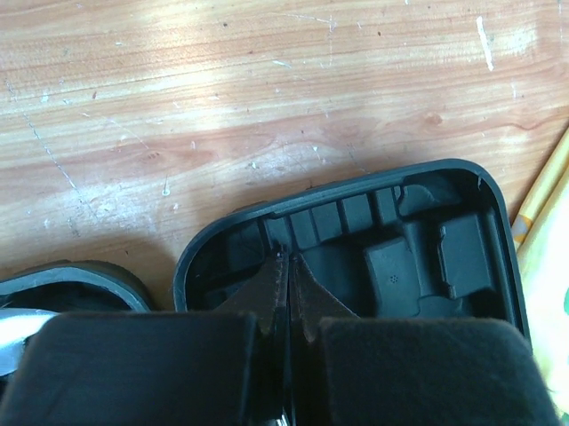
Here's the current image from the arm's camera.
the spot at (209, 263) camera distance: 5.9 inches
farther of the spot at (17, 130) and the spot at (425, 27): The spot at (425, 27)
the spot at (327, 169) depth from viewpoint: 6.4 inches
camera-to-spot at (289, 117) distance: 6.1 inches
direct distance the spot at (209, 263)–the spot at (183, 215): 0.9 inches
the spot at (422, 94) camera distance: 6.7 inches
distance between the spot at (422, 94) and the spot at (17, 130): 6.9 inches
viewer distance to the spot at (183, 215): 6.0 inches
